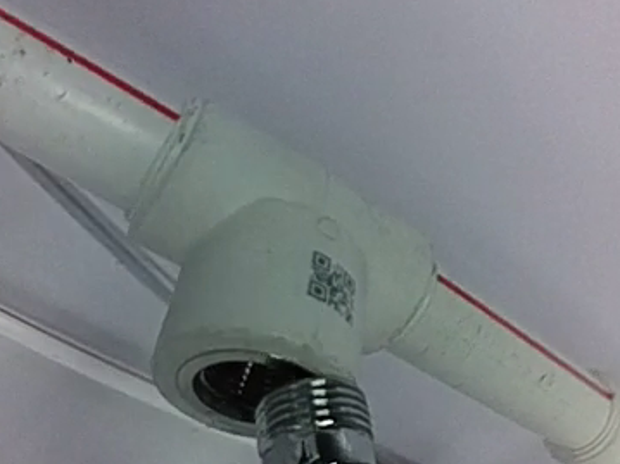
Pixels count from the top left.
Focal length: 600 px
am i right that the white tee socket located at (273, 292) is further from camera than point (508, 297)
Nope.
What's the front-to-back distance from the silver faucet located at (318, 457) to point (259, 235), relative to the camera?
Roughly 2.1 centimetres.
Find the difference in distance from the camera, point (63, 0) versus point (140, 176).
Roughly 43.6 centimetres.
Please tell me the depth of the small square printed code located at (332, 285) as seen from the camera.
Roughly 10.3 centimetres.
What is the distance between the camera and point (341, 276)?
Roughly 10.6 centimetres.
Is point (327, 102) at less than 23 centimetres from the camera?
Nope.
